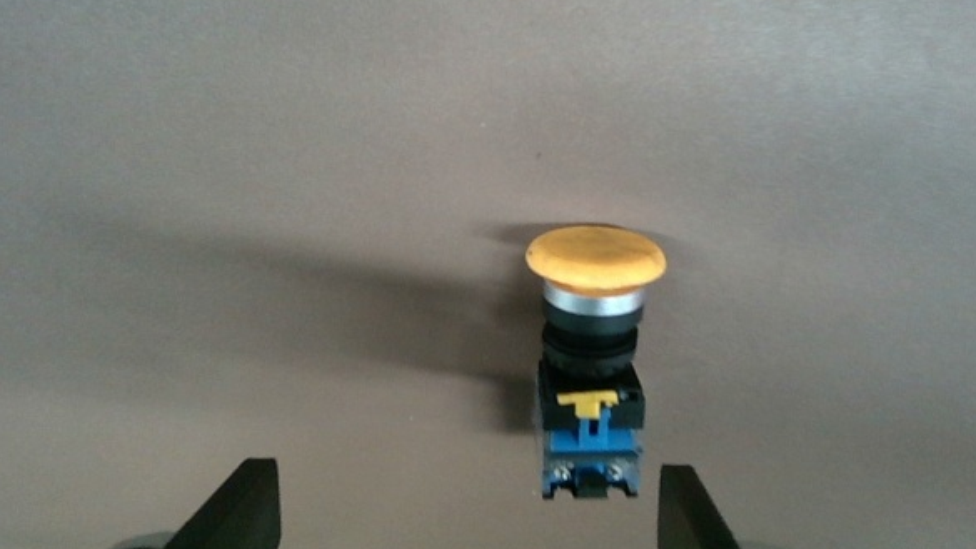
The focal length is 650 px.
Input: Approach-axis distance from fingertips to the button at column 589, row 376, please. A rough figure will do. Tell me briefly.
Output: Approx. 21 millimeters.
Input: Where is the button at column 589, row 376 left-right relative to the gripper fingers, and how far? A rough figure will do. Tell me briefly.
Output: Approximately 33 millimeters to the right.
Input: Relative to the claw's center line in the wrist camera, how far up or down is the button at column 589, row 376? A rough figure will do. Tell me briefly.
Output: Go 26 millimeters up.
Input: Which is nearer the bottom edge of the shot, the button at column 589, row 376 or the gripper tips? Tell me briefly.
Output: The gripper tips are nearer the bottom of the shot than the button at column 589, row 376.
